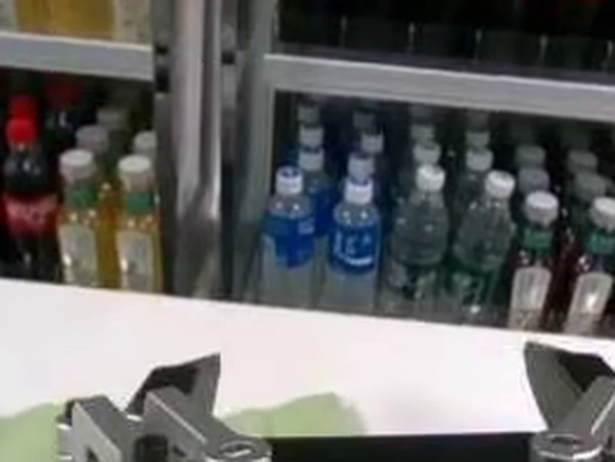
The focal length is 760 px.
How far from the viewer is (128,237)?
922 mm

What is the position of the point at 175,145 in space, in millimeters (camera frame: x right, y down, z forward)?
(-129, -85, 756)

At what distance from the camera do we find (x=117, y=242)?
936 millimetres

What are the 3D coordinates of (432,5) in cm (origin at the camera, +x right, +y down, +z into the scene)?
(13.4, -24.1, 79.4)

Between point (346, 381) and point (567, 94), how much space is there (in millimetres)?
596

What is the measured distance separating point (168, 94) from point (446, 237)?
0.38m

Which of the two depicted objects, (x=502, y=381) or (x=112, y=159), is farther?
(x=112, y=159)

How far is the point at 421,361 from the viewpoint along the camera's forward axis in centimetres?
31.3

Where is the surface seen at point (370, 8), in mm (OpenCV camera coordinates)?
(68, -240, 806)

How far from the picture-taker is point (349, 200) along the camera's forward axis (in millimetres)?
903

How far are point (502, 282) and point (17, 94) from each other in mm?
665

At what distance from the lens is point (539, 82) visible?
79.4 centimetres

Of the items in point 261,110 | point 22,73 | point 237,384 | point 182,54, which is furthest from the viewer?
point 22,73

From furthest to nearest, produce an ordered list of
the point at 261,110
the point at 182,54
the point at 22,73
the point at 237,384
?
the point at 22,73
the point at 261,110
the point at 182,54
the point at 237,384

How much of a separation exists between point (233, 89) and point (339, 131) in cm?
30.1

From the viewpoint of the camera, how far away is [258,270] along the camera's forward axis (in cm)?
96.7

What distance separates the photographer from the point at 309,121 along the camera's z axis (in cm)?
103.6

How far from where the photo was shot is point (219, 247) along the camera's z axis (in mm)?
839

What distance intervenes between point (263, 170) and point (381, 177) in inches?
6.27

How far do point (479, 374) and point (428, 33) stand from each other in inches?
22.62

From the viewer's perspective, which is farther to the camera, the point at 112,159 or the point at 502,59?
the point at 112,159

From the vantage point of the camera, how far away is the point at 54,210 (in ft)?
3.09

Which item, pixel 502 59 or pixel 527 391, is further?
pixel 502 59
